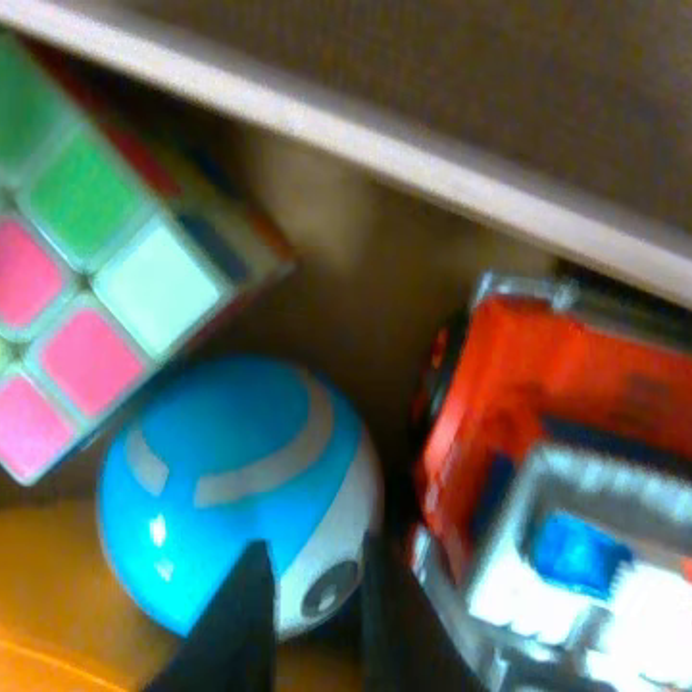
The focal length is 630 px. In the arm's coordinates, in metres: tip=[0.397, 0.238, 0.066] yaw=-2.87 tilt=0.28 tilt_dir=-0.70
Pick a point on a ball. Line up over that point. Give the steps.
Ball: pixel (241, 458)
Spot straight below the gripper: (325, 492)
Gap right in the picture ≈ -0.017 m
Gap up in the picture ≈ 0.008 m
Picture right, in the arm's axes = (cos(yaw), sin(yaw)) = (cos(-2.87), sin(-2.87)) = (-0.963, -0.268)
Picture up, in the arm's axes = (-sin(yaw), cos(yaw)) = (0.268, -0.963)
Move = gap right · picture right + gap up · picture up = -0.017 · (-0.963, -0.268) + 0.008 · (0.268, -0.963) = (0.019, -0.003) m
Target = tip + move = (0.397, 0.238) + (0.019, -0.003) = (0.416, 0.235) m
Length of the move = √(0.019² + (-0.003)²) = 0.019 m
Lined up before moving (within 0.02 m)? 0.019 < 0.02, so yes
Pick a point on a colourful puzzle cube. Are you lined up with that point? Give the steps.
Colourful puzzle cube: pixel (45, 248)
Spot straight below the gripper: (325, 492)
Gap right in the picture ≈ -0.052 m
Gap up in the picture ≈ 0.048 m
Picture right, in the arm's axes = (cos(yaw), sin(yaw)) = (cos(-2.87), sin(-2.87)) = (-0.963, -0.268)
Picture up, in the arm's axes = (-sin(yaw), cos(yaw)) = (0.268, -0.963)
Move = gap right · picture right + gap up · picture up = -0.052 · (-0.963, -0.268) + 0.048 · (0.268, -0.963) = (0.063, -0.032) m
Target = tip + move = (0.397, 0.238) + (0.063, -0.032) = (0.460, 0.206) m
Length of the move = √(0.063² + (-0.032)²) = 0.071 m
Lined up (within 0.02 m)? 0.071 ≥ 0.02, so no
